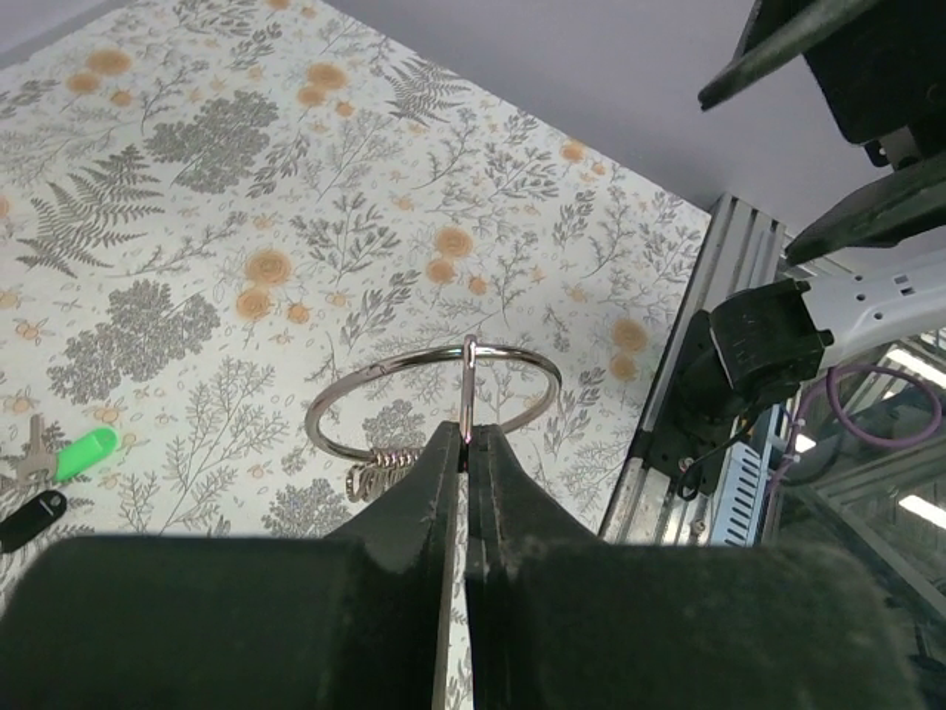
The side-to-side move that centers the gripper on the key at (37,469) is 302 mm to the left.
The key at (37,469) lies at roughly 396 mm from the camera.
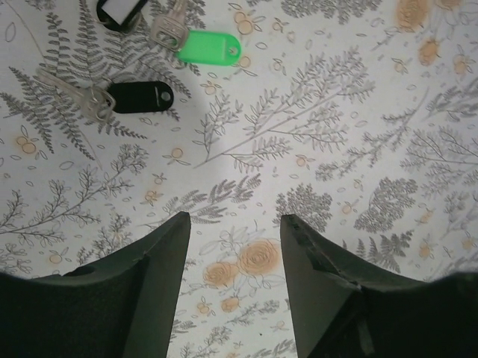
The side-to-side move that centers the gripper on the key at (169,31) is 46 mm to the left.
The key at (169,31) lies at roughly 203 mm from the camera.
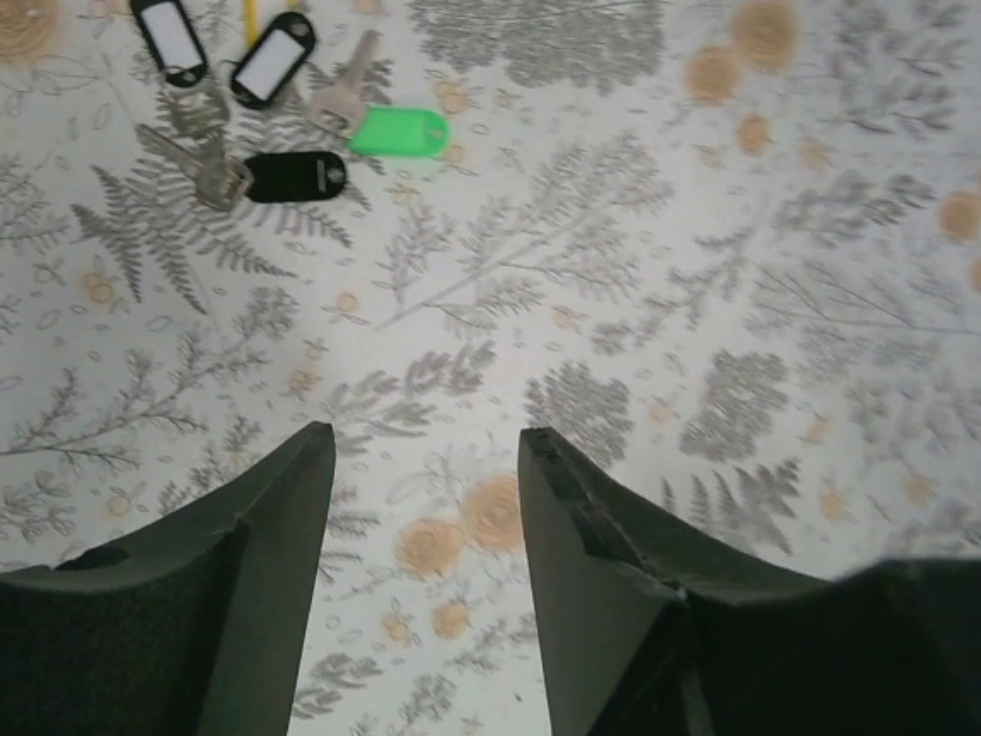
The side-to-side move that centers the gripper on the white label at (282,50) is 65 mm to the left.
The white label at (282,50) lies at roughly 291 mm from the camera.
